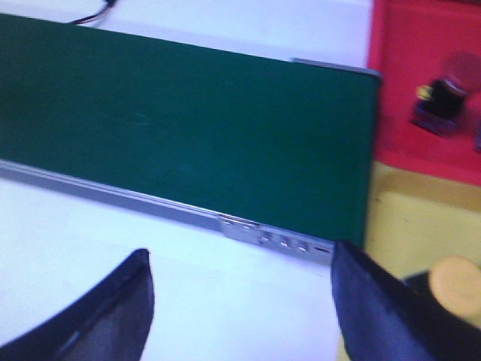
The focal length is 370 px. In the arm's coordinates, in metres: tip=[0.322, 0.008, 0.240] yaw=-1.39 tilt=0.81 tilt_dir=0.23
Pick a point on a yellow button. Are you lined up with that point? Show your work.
Yellow button: pixel (455, 276)
Where the gripper would land, going straight down: (260, 322)
Offset right in the image ≈ 0.132 m
Offset up in the image ≈ 0.022 m
Image right, in the arm's axes = (cos(yaw), sin(yaw)) = (cos(-1.39), sin(-1.39)) = (0.180, -0.984)
Image up, in the arm's axes = (-sin(yaw), cos(yaw)) = (0.984, 0.180)
Move = offset right · image right + offset up · image up = 0.132 · (0.180, -0.984) + 0.022 · (0.984, 0.180) = (0.045, -0.126) m
Target = tip + move = (0.322, 0.008) + (0.045, -0.126) = (0.367, -0.118) m
Distance to move = √(0.045² + (-0.126)²) = 0.134 m
Lined up (within 0.02 m)? 0.134 ≥ 0.02, so no
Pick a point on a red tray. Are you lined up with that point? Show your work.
Red tray: pixel (418, 33)
Where the gripper would land, going straight down: (260, 322)
Offset right in the image ≈ 0.187 m
Offset up in the image ≈ 0.294 m
Image right, in the arm's axes = (cos(yaw), sin(yaw)) = (cos(-1.39), sin(-1.39)) = (0.180, -0.984)
Image up, in the arm's axes = (-sin(yaw), cos(yaw)) = (0.984, 0.180)
Move = offset right · image right + offset up · image up = 0.187 · (0.180, -0.984) + 0.294 · (0.984, 0.180) = (0.323, -0.131) m
Target = tip + move = (0.322, 0.008) + (0.323, -0.131) = (0.645, -0.123) m
Distance to move = √(0.323² + (-0.131)²) = 0.349 m
Lined up (within 0.02 m)? 0.349 ≥ 0.02, so no
